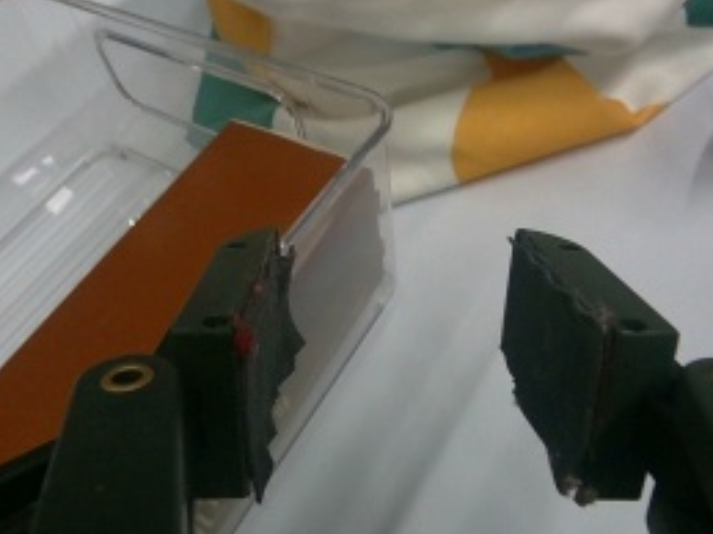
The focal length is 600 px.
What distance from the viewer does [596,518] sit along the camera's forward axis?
162mm

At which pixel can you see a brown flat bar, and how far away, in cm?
(174,260), 14.6 cm

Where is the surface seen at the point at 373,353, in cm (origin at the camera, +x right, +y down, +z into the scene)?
(0.5, 2.8, 19.6)

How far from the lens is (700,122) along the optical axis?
0.233m

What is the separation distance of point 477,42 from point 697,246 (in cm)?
10.2

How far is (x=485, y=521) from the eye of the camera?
0.164 metres

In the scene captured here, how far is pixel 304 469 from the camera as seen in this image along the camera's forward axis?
0.177 meters

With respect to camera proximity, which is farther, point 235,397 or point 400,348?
point 400,348

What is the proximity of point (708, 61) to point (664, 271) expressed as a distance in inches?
4.04

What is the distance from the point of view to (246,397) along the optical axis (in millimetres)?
73

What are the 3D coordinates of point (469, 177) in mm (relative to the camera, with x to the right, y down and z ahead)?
(42, -33, 223)

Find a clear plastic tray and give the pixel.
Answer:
(337,108)

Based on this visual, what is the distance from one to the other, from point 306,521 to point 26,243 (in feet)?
0.529

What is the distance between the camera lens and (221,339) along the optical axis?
70 millimetres

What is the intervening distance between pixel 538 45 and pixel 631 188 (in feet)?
0.218

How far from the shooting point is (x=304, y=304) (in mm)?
147

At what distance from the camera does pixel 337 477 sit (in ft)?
0.572

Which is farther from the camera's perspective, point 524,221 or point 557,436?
point 524,221
